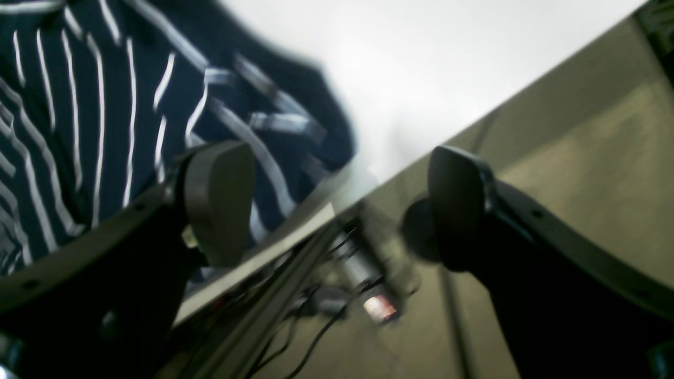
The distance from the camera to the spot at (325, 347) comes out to 1.12 metres.
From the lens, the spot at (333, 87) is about 0.19 metres away.
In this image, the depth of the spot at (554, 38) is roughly 0.15 metres.
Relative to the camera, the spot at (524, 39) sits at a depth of 0.15 metres.
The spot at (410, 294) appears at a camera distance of 1.01 metres.
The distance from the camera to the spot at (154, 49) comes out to 0.21 metres.
